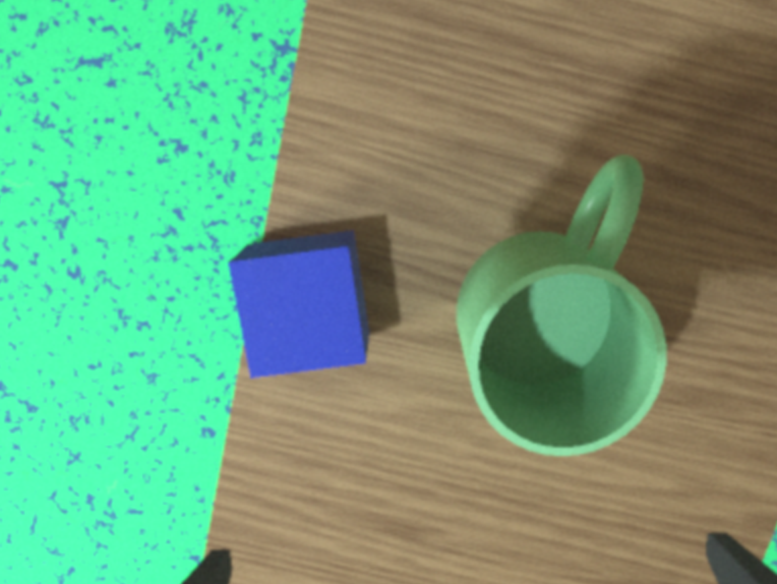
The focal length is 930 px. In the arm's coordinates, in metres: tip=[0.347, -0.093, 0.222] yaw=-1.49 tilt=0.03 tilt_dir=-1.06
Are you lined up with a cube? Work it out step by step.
Cube: at (300, 304)
Going straight down, the gripper lands at: (431, 301)
Gap right in the picture: about -0.049 m
Gap up in the picture: about 0.010 m
Picture right, in the arm's axes = (cos(yaw), sin(yaw)) = (cos(-1.49), sin(-1.49)) = (0.081, -0.997)
Picture up, in the arm's axes = (-sin(yaw), cos(yaw)) = (0.997, 0.081)
Move = gap right * picture right + gap up * picture up = -0.049 * (0.081, -0.997) + 0.010 * (0.997, 0.081) = (0.006, 0.050) m
Goal = tip + move = (0.347, -0.093) + (0.006, 0.050) = (0.353, -0.043) m
Distance to move = sqrt(0.006^2 + 0.050^2) = 0.050 m
Lined up (within 0.02 m)? 0.050 >= 0.02, so no
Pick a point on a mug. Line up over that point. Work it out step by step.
Mug: at (564, 328)
Going straight down, the gripper lands at: (431, 301)
Gap right in the picture: about 0.055 m
Gap up in the picture: about -0.013 m
Picture right, in the arm's axes = (cos(yaw), sin(yaw)) = (cos(-1.49), sin(-1.49)) = (0.081, -0.997)
Picture up, in the arm's axes = (-sin(yaw), cos(yaw)) = (0.997, 0.081)
Move = gap right * picture right + gap up * picture up = 0.055 * (0.081, -0.997) + (-0.013) * (0.997, 0.081) = (-0.009, -0.056) m
Goal = tip + move = (0.347, -0.093) + (-0.009, -0.056) = (0.338, -0.149) m
Distance to move = sqrt((-0.009)^2 + (-0.056)^2) = 0.057 m
Already lined up (within 0.02 m)? 0.057 >= 0.02, so no
